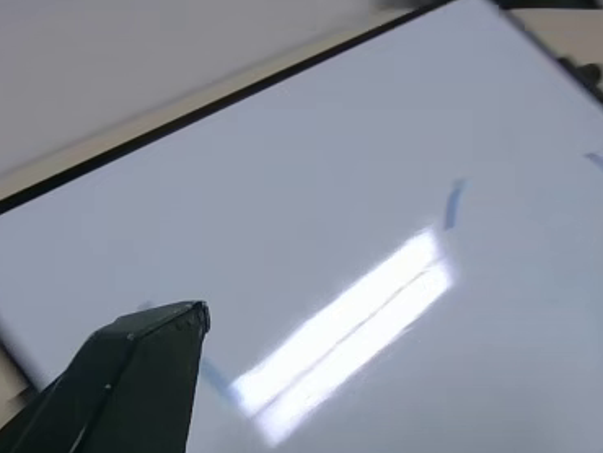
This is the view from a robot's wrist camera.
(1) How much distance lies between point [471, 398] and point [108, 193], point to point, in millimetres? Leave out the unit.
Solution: 139
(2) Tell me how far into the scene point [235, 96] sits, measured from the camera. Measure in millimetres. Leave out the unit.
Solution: 257
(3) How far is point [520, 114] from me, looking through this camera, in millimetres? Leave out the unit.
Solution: 289
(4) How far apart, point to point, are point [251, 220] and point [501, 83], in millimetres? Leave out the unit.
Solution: 144
